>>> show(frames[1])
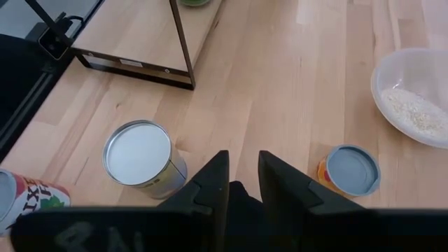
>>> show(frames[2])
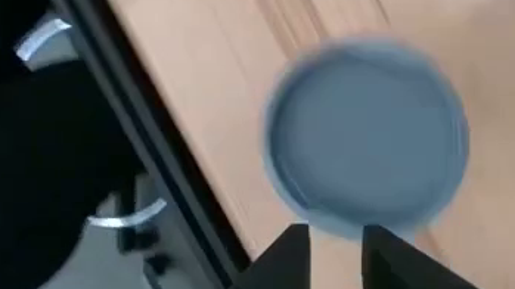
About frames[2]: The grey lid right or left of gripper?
right
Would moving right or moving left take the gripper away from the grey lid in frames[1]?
left
